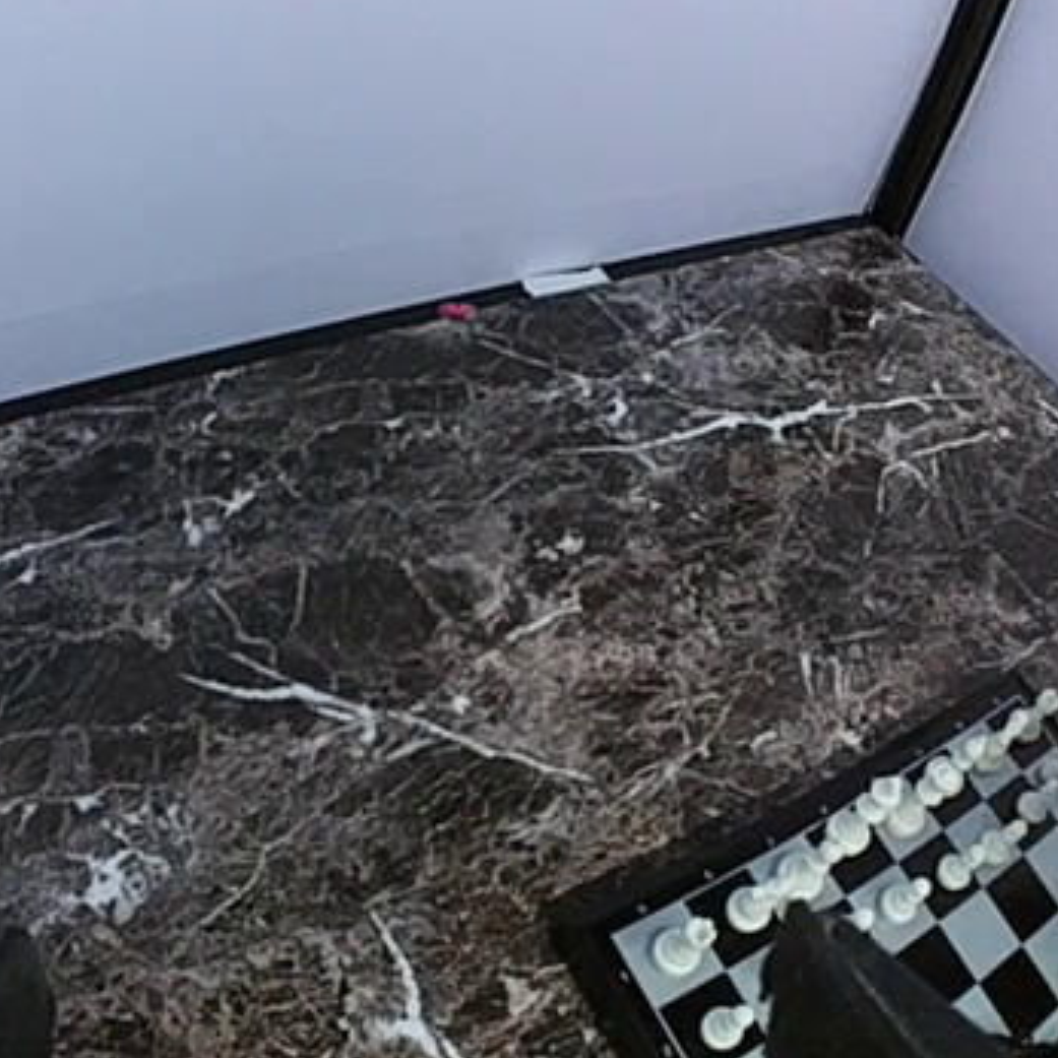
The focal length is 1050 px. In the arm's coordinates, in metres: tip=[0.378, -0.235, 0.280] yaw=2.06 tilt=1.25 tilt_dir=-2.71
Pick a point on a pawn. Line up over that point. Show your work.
Pawn: at (699, 931)
Spot straight below the gripper: below the image
Gap right in the image: about 0.138 m
Gap up in the image: about 0.090 m
Image right, in the arm's axes = (cos(yaw), sin(yaw)) = (cos(2.06), sin(2.06)) = (-0.470, 0.883)
Image up, in the arm's axes = (-sin(yaw), cos(yaw)) = (-0.883, -0.470)
Move = gap right * image right + gap up * image up = 0.138 * (-0.470, 0.883) + 0.090 * (-0.883, -0.470) = (-0.144, 0.080) m
New position = tip + move = (0.378, -0.235) + (-0.144, 0.080) = (0.234, -0.155) m
Length of the move = sqrt((-0.144)^2 + 0.080^2) = 0.165 m
Lined up to begin with (within 0.02 m)? 0.165 >= 0.02, so no
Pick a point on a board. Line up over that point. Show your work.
Board: at (1004, 943)
Spot straight below the gripper: below the image
Gap right in the image: about 0.289 m
Gap up in the image: about 0.079 m
Image right, in the arm's axes = (cos(yaw), sin(yaw)) = (cos(2.06), sin(2.06)) = (-0.470, 0.883)
Image up, in the arm's axes = (-sin(yaw), cos(yaw)) = (-0.883, -0.470)
Move = gap right * image right + gap up * image up = 0.289 * (-0.470, 0.883) + 0.079 * (-0.883, -0.470) = (-0.206, 0.218) m
New position = tip + move = (0.378, -0.235) + (-0.206, 0.218) = (0.172, -0.017) m
Length of the move = sqrt((-0.206)^2 + 0.218^2) = 0.300 m
Lined up to begin with (within 0.02 m)? 0.300 >= 0.02, so no
